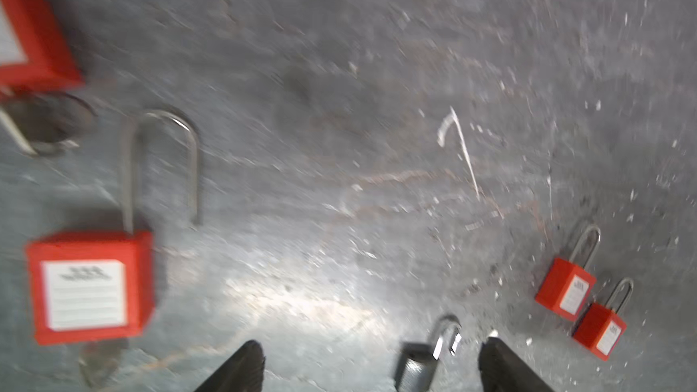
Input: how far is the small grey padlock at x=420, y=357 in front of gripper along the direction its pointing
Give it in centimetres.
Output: Roughly 8.1 centimetres.
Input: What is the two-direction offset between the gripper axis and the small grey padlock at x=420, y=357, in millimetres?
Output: It's 40 millimetres to the right and 114 millimetres down.
